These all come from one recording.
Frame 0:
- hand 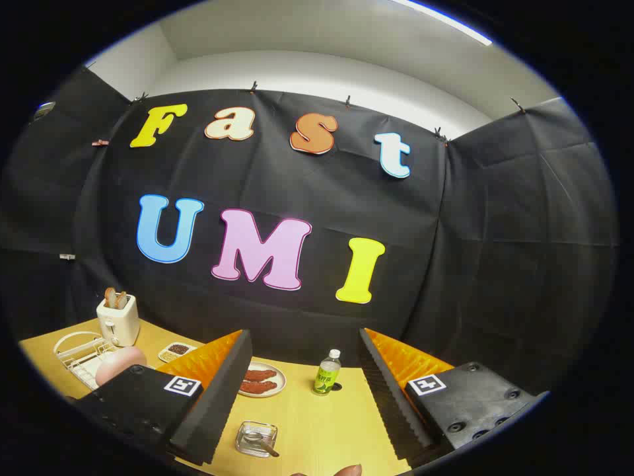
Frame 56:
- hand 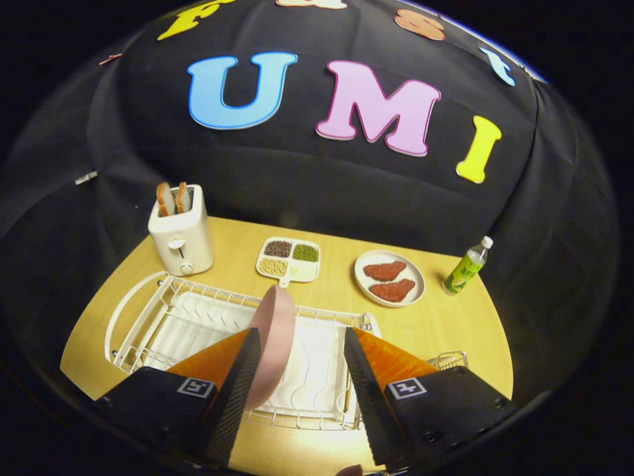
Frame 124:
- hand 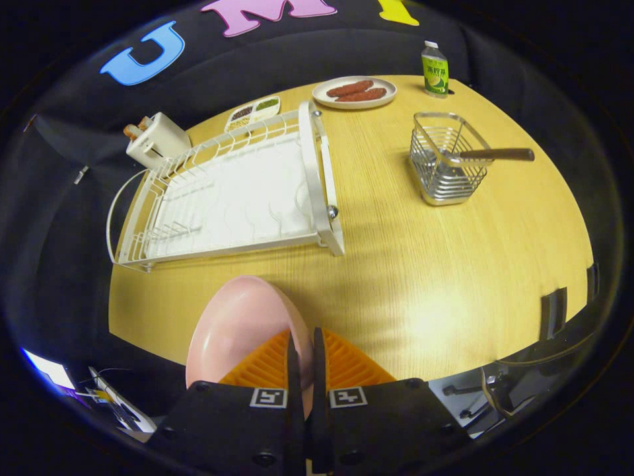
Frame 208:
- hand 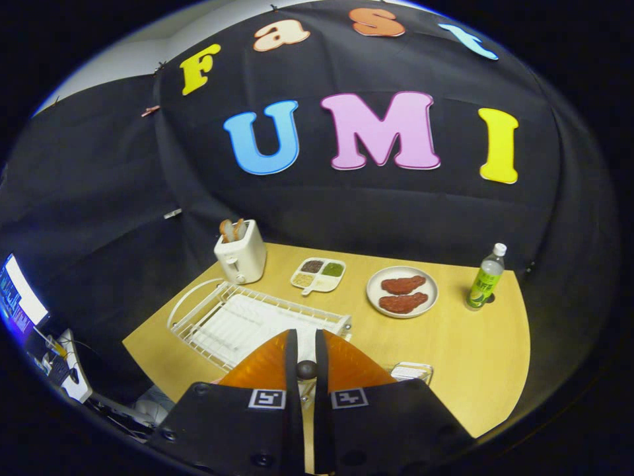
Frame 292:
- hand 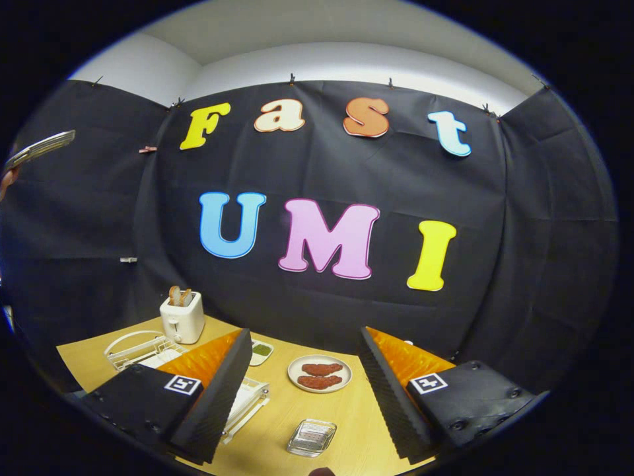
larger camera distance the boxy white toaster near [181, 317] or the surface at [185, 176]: the surface at [185, 176]
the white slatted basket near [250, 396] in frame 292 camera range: 36 cm
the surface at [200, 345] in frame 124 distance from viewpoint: 19 cm
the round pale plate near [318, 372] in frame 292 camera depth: 53 cm
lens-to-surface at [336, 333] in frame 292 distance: 79 cm
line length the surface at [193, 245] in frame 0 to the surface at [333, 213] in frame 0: 58 cm
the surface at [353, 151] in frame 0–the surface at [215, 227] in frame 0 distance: 68 cm
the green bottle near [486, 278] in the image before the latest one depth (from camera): 39 cm
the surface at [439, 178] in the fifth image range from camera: 72 cm
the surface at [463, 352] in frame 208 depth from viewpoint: 34 cm
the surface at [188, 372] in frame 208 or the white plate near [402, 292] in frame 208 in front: the surface at [188, 372] in frame 208
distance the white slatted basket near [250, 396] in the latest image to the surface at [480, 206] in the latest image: 106 cm
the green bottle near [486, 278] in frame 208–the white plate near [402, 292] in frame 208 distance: 23 cm
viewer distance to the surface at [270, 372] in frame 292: 53 cm
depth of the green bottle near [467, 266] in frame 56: 47 cm
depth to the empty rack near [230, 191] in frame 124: 35 cm
